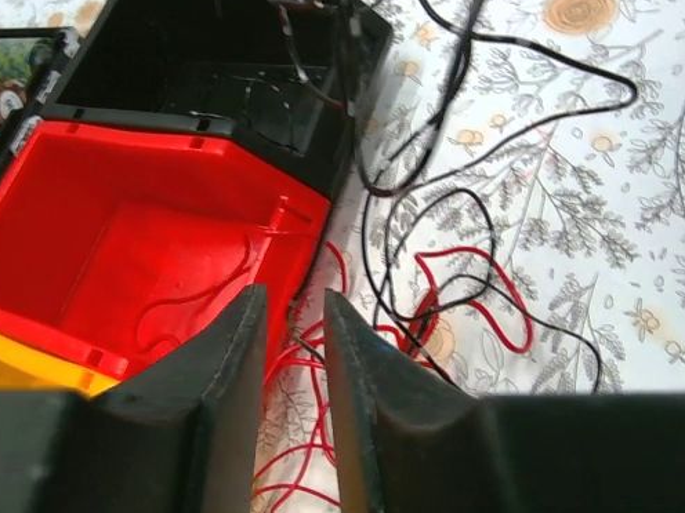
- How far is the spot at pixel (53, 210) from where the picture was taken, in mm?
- About 315 mm from the camera.
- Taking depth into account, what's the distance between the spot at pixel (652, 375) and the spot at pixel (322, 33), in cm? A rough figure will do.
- Best guess: 26 cm.
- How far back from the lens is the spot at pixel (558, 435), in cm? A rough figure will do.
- I'd estimate 3 cm.
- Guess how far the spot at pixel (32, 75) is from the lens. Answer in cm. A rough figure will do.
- Estimated at 39 cm.
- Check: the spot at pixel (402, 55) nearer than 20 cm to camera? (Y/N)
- N
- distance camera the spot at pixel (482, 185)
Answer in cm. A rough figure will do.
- I'd estimate 30 cm.
